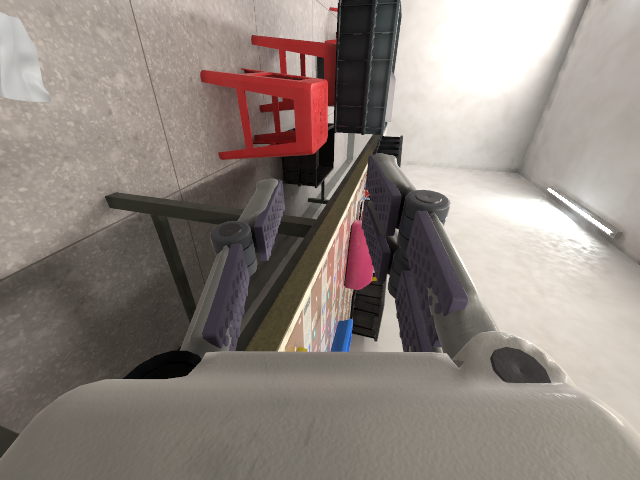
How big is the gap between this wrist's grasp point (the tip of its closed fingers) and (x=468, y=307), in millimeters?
86

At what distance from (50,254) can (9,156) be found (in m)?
0.25

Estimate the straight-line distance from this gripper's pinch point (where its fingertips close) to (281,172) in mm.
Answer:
1989

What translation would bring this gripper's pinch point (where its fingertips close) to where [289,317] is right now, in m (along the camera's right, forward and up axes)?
(-0.041, 0.200, -0.115)

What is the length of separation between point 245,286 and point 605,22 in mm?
4690

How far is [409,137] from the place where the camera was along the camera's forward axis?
4.31 meters

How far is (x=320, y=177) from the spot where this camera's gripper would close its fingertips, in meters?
2.15

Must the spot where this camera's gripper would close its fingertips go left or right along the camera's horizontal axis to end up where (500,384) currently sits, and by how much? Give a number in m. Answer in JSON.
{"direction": "right", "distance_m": 0.024}

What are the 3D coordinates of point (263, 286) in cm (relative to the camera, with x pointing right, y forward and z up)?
(-38.0, 172.9, -31.3)

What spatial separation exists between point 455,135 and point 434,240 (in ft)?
15.98

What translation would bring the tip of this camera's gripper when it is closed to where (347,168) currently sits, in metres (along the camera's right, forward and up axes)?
(0.455, 4.141, 1.174)

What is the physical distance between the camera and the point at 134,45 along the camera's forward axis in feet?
2.64

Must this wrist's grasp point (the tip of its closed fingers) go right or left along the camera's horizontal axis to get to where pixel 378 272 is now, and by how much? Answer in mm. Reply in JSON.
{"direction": "right", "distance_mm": 24}

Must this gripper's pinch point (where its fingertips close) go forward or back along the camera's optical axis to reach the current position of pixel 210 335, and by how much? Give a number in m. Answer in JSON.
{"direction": "back", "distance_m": 0.068}

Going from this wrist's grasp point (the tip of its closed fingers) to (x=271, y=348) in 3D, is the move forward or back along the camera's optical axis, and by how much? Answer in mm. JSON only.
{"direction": "forward", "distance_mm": 161}

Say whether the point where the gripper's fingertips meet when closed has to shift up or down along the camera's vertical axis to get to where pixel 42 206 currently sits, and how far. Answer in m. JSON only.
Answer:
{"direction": "up", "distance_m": 0.069}

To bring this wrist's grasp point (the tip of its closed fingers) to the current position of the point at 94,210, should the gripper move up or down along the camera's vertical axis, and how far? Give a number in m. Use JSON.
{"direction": "up", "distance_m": 0.072}

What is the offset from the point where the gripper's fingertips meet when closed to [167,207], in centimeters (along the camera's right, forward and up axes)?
(-43.8, 60.5, 7.8)

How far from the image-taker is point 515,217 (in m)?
2.71

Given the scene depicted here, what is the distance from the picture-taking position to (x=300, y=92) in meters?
1.05
